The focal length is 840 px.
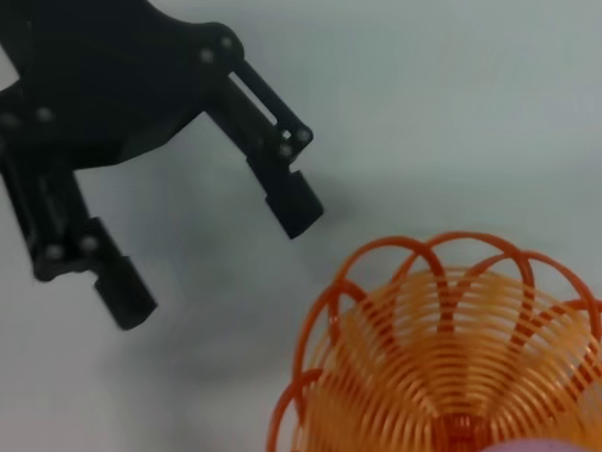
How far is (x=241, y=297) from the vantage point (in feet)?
1.06

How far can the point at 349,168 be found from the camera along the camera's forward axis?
0.37m

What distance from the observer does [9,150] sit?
9.40 inches

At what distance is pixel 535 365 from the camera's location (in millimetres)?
283

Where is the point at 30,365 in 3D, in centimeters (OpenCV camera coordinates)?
(-9.4, 4.9, 30.7)

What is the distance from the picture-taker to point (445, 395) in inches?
11.19

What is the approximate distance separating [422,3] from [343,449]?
261mm

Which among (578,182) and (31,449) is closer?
(31,449)

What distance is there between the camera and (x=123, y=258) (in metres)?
0.25

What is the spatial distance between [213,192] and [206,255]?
0.03 metres

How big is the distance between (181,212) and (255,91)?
88 mm

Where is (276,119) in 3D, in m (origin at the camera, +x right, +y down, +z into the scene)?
(-0.008, -0.035, 0.280)

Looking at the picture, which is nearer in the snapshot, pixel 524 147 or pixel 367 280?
pixel 367 280

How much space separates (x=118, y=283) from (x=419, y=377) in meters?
0.11

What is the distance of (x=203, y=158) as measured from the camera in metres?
0.37

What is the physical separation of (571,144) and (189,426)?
0.21 m

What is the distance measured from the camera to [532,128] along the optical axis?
14.97 inches

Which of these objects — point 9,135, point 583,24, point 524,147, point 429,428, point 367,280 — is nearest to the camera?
point 9,135

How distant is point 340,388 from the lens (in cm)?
27.1

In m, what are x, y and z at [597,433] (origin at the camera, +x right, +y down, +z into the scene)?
(0.093, 0.065, 0.265)

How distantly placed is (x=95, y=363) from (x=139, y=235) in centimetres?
5.7

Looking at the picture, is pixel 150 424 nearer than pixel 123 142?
No

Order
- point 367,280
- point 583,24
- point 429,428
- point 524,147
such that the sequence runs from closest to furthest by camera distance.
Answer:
point 429,428, point 367,280, point 524,147, point 583,24
